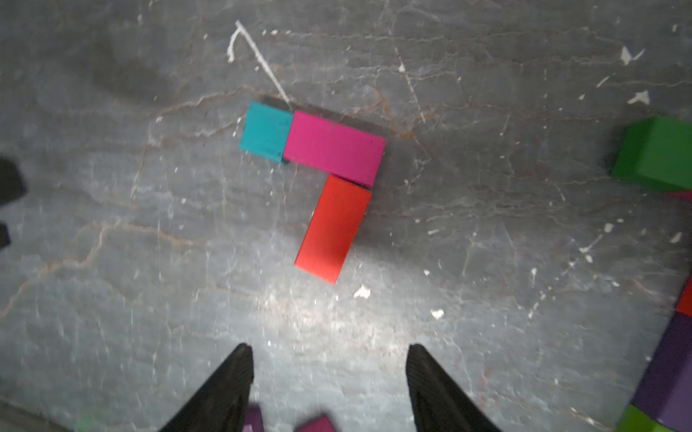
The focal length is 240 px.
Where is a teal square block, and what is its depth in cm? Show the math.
Position in the image: (266, 131)
Edge pixels: (244, 125), (287, 138)
Apparent size = √((287 - 244)² + (138 - 125)²) = 45 px
Physical size ≈ 2.9 cm
Distance = focal length × physical size / apparent size = 240 × 2.9 / 45 = 15.5 cm
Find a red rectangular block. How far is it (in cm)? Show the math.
Position in the image: (333, 228)
Edge pixels: (314, 275), (351, 182)
Apparent size = √((351 - 314)² + (275 - 182)²) = 100 px
Physical size ≈ 6.0 cm
Distance = focal length × physical size / apparent size = 240 × 6.0 / 100 = 14.4 cm
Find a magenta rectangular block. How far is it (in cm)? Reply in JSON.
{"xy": [333, 148], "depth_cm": 15.2}
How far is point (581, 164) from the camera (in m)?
0.150
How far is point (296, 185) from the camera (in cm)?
17.1
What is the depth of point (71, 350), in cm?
20.0
